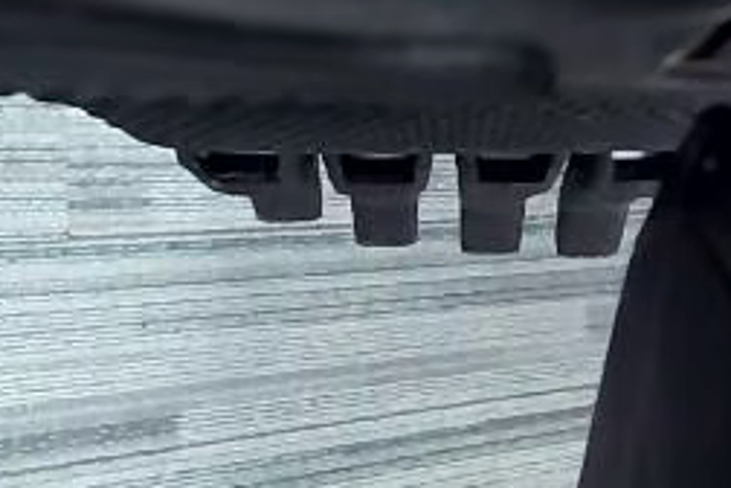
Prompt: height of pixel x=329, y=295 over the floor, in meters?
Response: 0.000 m

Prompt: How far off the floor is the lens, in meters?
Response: 0.582 m

